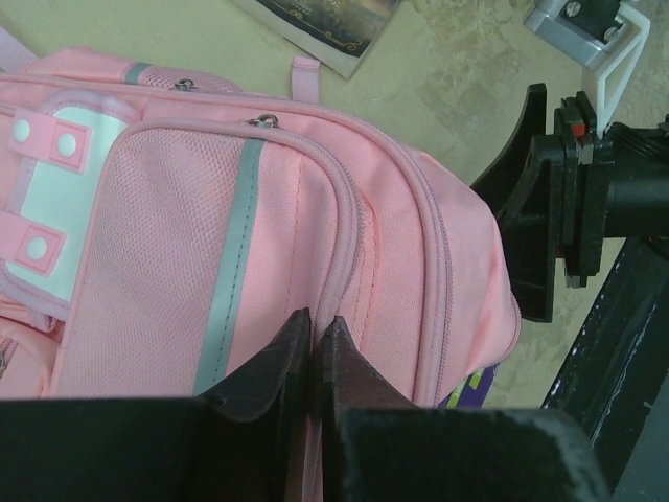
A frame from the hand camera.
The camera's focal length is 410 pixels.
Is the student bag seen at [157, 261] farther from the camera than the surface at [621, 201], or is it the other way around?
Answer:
surface at [621, 201]
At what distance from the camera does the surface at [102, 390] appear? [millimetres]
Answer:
165
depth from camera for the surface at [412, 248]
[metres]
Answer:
0.155
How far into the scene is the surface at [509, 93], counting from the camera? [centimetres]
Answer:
45.3
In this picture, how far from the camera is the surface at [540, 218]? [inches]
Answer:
8.0
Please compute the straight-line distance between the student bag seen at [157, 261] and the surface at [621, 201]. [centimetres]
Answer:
22.0
